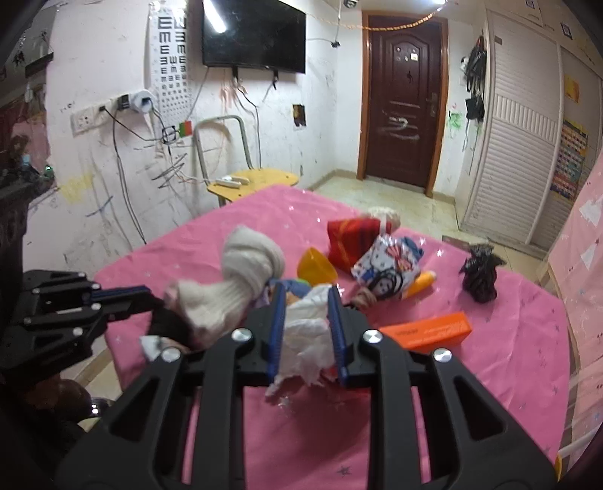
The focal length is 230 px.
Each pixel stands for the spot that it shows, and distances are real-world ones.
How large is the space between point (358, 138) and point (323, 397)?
263.4cm

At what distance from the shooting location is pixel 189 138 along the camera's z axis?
943 mm

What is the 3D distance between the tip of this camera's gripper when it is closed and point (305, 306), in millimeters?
25

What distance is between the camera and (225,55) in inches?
32.88

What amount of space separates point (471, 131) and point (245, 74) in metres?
1.90

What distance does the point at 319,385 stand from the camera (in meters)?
0.15

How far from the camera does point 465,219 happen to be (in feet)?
5.49

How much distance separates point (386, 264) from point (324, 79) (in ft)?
7.58

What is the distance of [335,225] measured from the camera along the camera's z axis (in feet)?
0.90

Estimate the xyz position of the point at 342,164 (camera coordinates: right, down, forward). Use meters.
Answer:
(0.437, -0.872, 2.654)

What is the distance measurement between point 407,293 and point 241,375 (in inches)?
7.68

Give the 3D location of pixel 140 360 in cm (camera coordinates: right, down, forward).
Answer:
(-14.7, 10.9, 14.6)

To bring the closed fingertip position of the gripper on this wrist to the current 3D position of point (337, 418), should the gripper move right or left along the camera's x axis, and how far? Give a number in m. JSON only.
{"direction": "right", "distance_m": 0.022}

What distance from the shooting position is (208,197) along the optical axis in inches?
46.41

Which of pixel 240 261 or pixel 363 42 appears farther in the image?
pixel 363 42

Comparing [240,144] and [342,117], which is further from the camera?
[342,117]

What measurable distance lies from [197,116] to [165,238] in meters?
0.91

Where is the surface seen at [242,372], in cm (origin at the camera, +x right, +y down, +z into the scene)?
(-2.1, 4.4, 6.5)

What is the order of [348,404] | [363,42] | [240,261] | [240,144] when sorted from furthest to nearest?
[363,42] → [240,144] → [240,261] → [348,404]

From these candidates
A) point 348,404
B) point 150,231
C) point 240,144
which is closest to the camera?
point 348,404

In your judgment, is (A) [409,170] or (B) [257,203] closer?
(B) [257,203]

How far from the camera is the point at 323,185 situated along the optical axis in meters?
2.50

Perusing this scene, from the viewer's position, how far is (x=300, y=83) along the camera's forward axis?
5.192 ft

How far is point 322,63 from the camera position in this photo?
175.7 centimetres

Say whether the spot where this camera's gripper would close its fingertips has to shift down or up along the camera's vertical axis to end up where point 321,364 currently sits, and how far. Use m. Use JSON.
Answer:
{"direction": "down", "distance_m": 0.039}

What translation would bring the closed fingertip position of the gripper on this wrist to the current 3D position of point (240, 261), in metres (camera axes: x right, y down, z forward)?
(-0.053, -0.017, 0.052)

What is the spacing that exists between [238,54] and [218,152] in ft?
1.87
